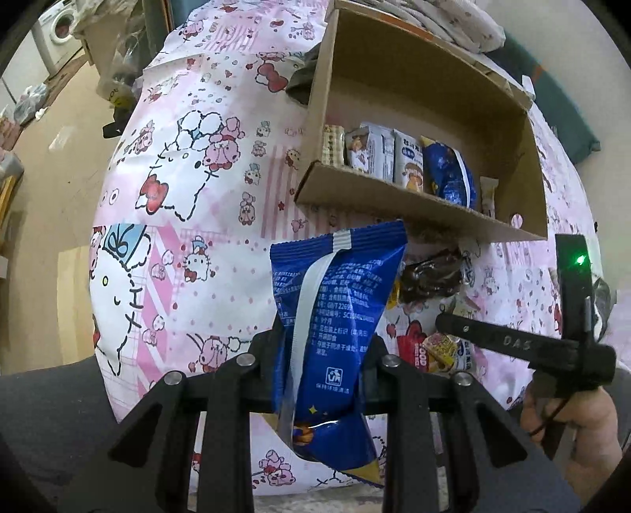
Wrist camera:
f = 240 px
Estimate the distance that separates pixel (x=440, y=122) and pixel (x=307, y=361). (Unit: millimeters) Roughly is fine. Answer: 339 mm.
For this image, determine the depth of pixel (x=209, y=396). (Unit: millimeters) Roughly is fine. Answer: 57 mm.
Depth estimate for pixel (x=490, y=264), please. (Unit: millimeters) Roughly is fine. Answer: 267 mm.
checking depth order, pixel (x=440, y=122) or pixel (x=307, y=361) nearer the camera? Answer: Pixel (x=307, y=361).
